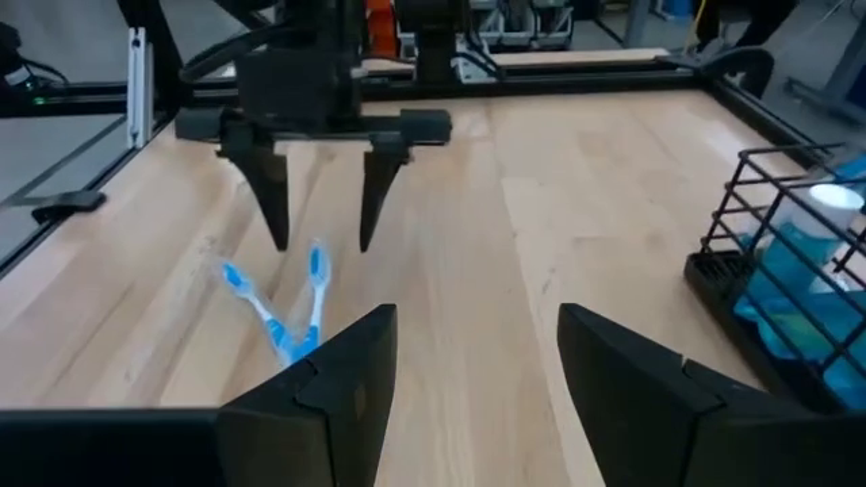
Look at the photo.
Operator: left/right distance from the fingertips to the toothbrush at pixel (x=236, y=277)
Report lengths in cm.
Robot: 16.2 cm to the left or so.
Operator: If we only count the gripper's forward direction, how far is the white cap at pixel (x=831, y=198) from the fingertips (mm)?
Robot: About 119 mm.
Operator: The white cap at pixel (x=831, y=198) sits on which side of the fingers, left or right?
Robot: Right, I think.
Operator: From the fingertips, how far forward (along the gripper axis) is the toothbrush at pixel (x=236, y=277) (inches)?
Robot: 8.1 in or so.
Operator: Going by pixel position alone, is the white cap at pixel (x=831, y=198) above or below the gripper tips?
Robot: In the picture, the white cap at pixel (x=831, y=198) is above the gripper tips.
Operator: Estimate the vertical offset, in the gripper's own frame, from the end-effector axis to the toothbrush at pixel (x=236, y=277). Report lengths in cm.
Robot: The gripper should go 8.4 cm down.
